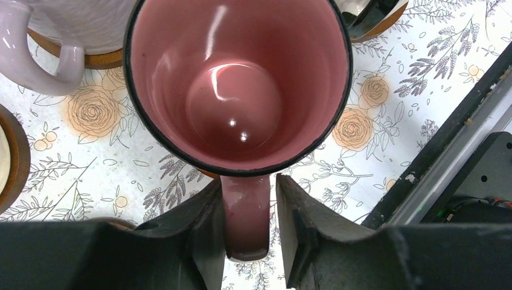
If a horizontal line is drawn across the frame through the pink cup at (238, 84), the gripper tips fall below it.
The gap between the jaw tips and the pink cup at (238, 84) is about 2.1 in.
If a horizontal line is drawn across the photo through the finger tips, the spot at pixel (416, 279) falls below it.
